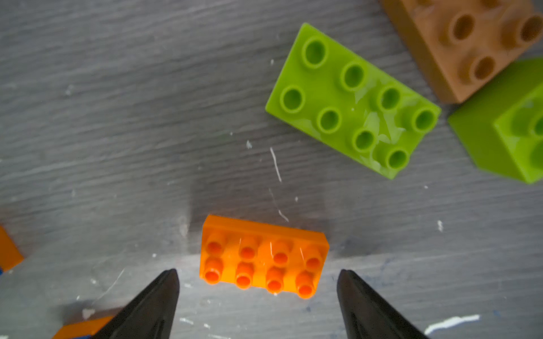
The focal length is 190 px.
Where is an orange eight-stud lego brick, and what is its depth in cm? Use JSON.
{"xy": [257, 254], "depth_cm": 9.2}
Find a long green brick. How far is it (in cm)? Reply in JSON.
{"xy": [334, 95], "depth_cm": 7.2}
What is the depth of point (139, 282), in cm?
11.5
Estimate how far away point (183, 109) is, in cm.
8.4
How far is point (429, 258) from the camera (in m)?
0.103
